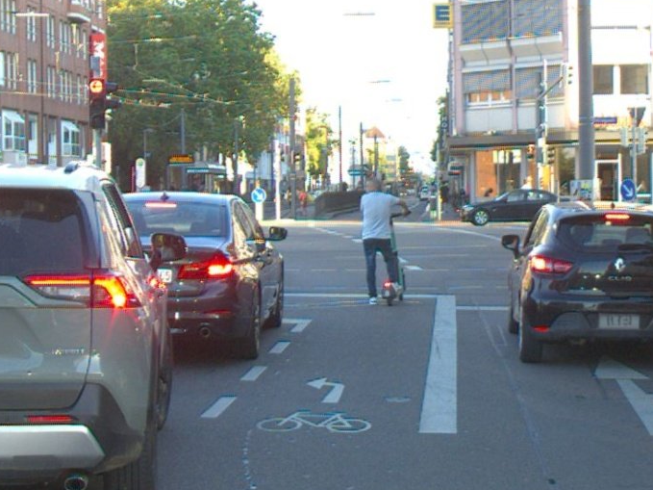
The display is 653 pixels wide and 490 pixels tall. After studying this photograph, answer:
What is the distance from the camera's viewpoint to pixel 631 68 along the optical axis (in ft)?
237

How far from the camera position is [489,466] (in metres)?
9.04

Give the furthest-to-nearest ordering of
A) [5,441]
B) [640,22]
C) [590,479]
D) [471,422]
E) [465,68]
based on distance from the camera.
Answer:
[465,68] → [640,22] → [471,422] → [590,479] → [5,441]

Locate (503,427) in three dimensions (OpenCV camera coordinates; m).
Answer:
(1.20, 1.18, 10.51)

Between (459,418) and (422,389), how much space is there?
1.52 m

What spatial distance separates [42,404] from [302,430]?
3974 mm

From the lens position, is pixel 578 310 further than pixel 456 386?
Yes

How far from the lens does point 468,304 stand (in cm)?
2101

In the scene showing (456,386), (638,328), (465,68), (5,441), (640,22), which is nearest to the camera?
(5,441)

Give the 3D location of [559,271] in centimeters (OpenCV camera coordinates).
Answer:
(210, 23, 1392)

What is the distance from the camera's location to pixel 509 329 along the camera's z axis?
57.5 feet

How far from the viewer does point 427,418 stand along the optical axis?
10942mm

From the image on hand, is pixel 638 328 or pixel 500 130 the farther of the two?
pixel 500 130

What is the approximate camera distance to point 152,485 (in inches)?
290

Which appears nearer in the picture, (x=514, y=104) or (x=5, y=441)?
(x=5, y=441)

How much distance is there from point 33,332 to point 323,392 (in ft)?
19.0

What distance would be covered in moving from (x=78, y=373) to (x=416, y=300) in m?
14.9

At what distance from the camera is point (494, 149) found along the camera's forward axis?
7147cm

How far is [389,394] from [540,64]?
58.6m

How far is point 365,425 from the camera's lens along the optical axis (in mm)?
10698

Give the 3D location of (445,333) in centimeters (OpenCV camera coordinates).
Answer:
(132, 92, 1708)

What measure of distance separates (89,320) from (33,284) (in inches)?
11.2

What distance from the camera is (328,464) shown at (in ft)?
30.4
